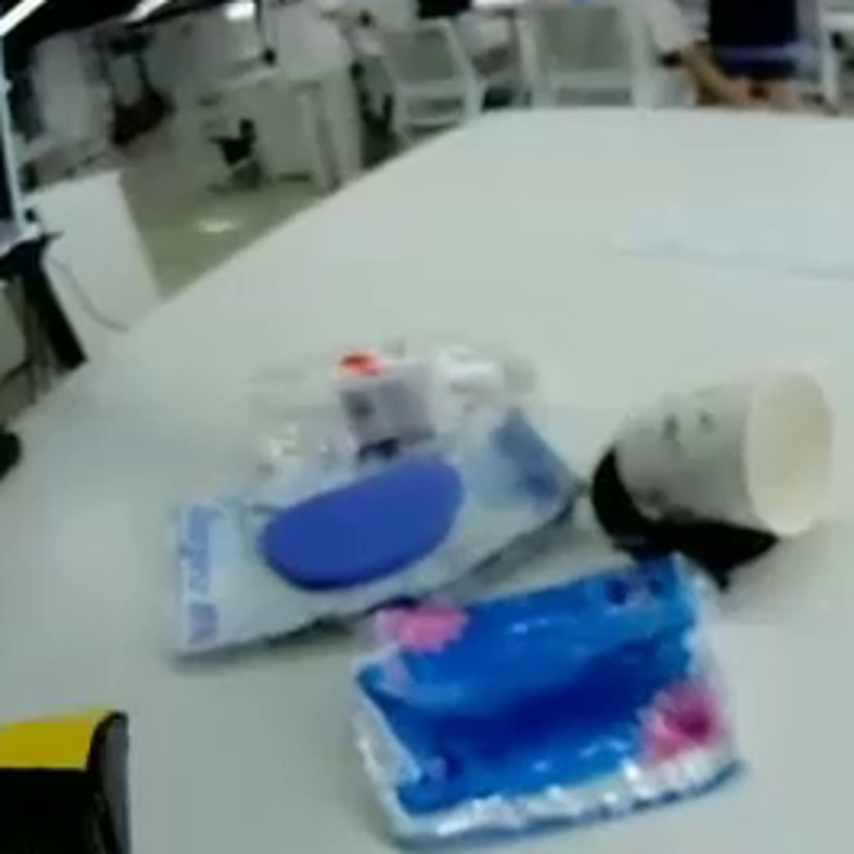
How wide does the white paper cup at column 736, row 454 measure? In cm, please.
Approximately 5.6 cm.
